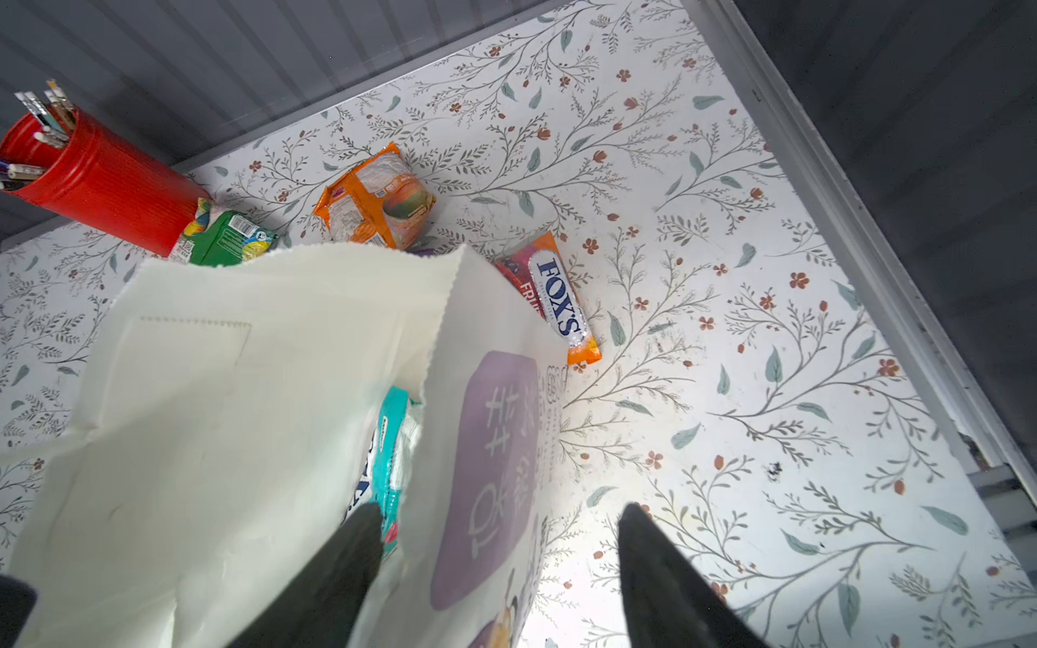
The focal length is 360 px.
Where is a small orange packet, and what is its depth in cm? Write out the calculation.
Location: (531, 266)
Edge pixels: (522, 247), (578, 363)
Span in the image = sqrt((578 - 522)^2 + (363 - 247)^2) = 129 px
Physical span: about 12.4 cm
Distance from the camera = focal length * physical span / span in the image = 360 * 12.4 / 129 = 34.6 cm
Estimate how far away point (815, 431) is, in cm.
31.7
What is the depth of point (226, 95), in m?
0.51
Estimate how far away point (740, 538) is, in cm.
30.8
